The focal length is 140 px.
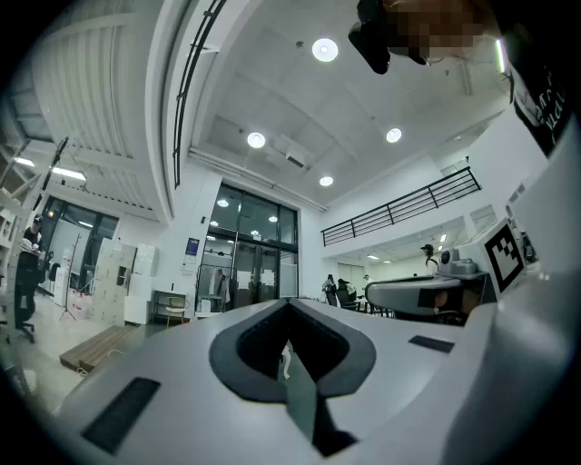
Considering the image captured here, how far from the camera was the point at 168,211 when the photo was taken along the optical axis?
249.2 cm

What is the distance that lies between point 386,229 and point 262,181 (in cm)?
462.7

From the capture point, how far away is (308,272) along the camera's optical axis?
16.688 ft

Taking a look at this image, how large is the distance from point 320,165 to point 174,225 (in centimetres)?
543.5

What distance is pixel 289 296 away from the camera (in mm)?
4643

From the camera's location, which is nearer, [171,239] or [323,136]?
[171,239]

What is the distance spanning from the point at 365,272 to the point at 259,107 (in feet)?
30.980

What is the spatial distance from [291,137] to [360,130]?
242.4 cm

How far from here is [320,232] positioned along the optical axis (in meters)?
6.200

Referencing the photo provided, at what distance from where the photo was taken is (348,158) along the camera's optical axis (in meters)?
4.794

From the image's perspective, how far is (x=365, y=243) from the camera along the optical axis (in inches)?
177.99

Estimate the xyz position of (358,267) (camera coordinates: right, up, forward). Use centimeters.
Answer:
(426.1, -205.7, 752.0)

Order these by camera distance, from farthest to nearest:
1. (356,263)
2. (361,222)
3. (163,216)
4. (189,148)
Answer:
1. (356,263)
2. (361,222)
3. (189,148)
4. (163,216)

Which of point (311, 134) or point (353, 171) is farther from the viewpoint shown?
point (353, 171)

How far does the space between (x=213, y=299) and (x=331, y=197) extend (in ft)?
21.704

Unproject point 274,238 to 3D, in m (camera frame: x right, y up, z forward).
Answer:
(-0.460, -0.198, 5.103)

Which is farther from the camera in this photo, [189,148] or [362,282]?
[362,282]

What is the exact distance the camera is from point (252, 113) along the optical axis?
337.4cm

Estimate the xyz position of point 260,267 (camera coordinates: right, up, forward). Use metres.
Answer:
(-0.871, -1.120, 4.337)

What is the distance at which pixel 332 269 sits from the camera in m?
6.014

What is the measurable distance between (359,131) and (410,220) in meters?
3.436

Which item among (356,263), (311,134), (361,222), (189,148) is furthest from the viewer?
(356,263)

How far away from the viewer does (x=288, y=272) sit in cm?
494.6
